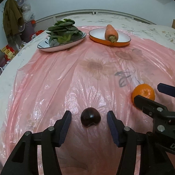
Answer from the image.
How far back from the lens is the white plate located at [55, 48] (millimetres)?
220
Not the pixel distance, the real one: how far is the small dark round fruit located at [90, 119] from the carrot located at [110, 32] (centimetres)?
26.7
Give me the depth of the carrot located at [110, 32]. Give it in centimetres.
22.8
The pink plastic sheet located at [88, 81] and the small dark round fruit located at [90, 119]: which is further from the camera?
pink plastic sheet
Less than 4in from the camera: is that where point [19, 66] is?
no
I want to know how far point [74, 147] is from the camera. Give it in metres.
0.092
